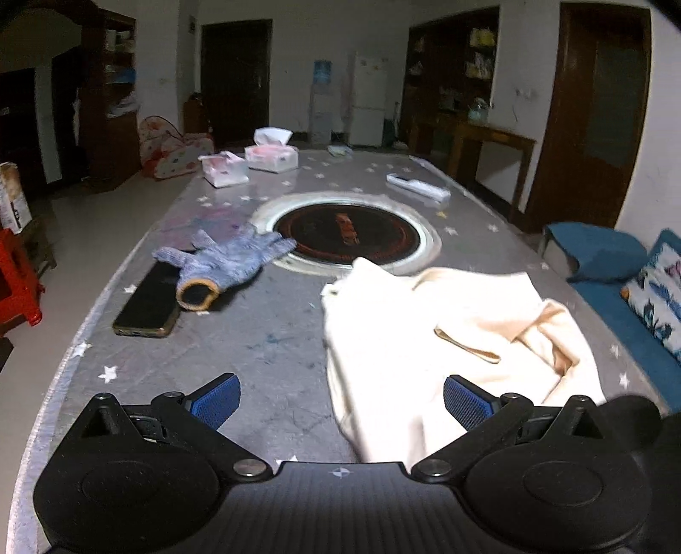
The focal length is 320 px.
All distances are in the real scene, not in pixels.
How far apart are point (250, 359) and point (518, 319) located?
26.6 cm

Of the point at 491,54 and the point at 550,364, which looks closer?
the point at 550,364

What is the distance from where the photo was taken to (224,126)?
3.96 m

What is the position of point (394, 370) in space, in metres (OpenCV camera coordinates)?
(0.043, 0.058, 0.254)

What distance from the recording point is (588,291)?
3.208 feet

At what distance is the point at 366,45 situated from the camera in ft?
11.67

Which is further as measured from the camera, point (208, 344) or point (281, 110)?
point (281, 110)

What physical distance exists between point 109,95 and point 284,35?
2.58 m

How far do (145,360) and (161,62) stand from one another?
4258 millimetres

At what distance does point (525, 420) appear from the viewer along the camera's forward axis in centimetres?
8.0

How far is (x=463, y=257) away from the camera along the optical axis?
45.7 centimetres

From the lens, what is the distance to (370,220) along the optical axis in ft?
1.77

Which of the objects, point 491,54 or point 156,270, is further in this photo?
point 491,54

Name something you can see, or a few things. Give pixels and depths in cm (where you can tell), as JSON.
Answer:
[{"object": "blue knit glove", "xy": [226, 264], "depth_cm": 36.5}, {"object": "blue sofa", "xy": [617, 273]}, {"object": "cream garment", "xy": [447, 337], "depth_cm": 29.5}, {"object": "grey starred table", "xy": [264, 341], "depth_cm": 29.5}, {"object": "black phone", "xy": [149, 305], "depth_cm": 31.0}, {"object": "white remote", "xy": [417, 186], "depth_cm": 67.2}]

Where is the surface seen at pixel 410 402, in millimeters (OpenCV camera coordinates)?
(52, 78, 229)

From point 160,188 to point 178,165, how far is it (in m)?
0.36

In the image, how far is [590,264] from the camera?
0.95 metres

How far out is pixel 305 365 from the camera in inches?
10.86
